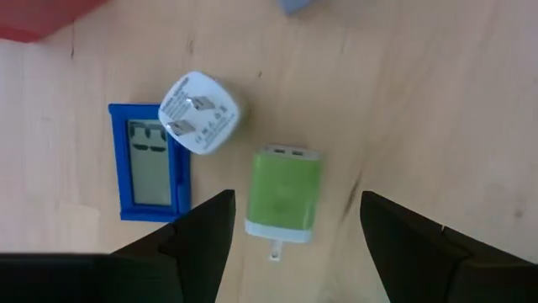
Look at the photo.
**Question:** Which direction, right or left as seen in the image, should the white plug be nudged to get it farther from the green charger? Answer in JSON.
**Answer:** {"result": "left"}

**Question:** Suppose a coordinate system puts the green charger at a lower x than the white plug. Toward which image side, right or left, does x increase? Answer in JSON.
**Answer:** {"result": "left"}

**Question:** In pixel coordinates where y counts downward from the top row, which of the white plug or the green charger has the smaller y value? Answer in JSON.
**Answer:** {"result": "the white plug"}

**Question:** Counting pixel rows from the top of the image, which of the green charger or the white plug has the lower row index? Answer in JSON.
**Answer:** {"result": "the white plug"}

